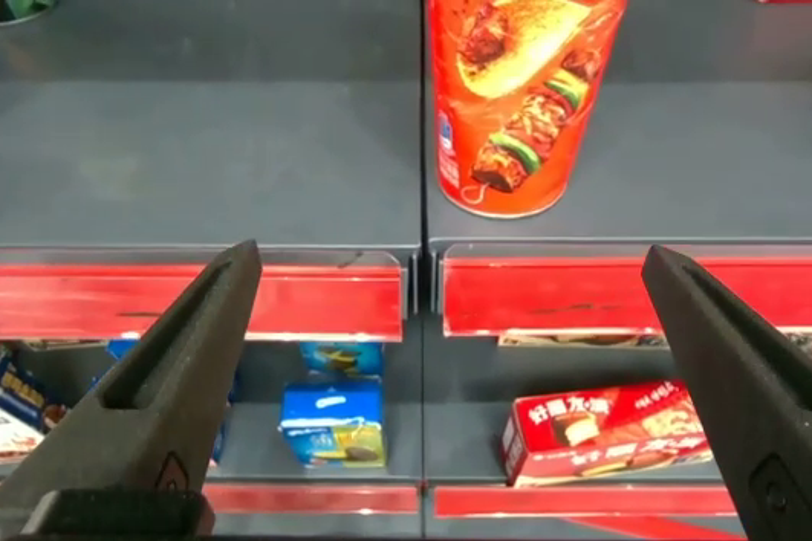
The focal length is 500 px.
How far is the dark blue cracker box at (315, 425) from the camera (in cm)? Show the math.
Physical span ≈ 9.7 cm
Endpoints: (280, 427), (381, 422)
Span in pixels = √((381 - 280)² + (427 - 422)²) = 101 px
Distance = focal length · physical span / span in pixels = 500 · 9.7 / 101 = 48.0 cm
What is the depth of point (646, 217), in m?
0.245
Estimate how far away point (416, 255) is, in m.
0.238
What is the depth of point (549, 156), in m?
0.221
